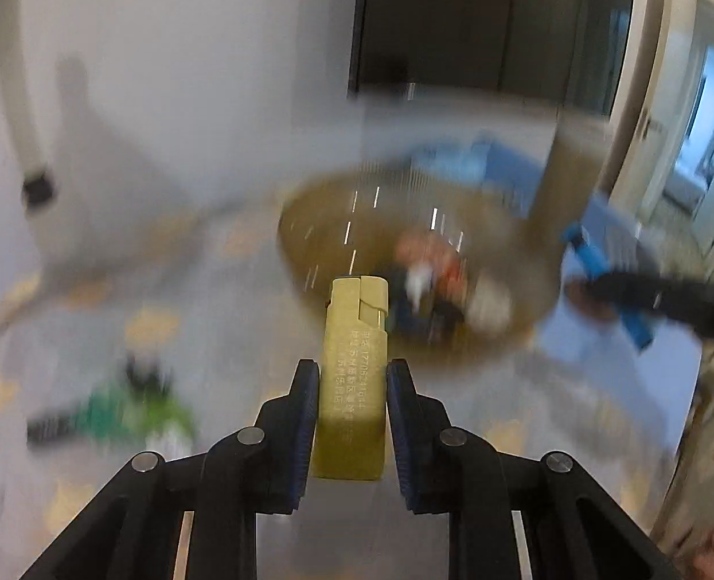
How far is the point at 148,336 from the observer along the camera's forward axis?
0.902ft

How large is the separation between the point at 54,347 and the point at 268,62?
0.386 metres

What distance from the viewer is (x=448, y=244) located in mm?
386

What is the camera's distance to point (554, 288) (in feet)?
0.929

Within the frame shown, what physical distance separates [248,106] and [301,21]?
128mm

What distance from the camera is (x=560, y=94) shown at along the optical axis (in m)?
0.550

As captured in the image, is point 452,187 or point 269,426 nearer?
point 269,426

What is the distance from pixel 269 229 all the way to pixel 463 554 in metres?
0.401

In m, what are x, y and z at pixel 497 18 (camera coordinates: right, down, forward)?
(0.201, -0.378, 0.356)

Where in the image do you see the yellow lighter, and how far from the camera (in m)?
[354, 384], 0.118 m

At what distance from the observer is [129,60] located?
250 millimetres

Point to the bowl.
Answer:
[412, 263]

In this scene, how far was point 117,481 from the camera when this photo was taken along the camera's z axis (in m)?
0.055

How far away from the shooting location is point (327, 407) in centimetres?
11.4

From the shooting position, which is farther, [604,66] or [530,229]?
[604,66]

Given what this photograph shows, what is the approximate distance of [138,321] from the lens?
0.918 ft

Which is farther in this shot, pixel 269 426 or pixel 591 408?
pixel 591 408

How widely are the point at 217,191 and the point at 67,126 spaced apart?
218mm

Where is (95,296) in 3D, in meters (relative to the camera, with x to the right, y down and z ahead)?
(-0.257, 0.009, 0.278)
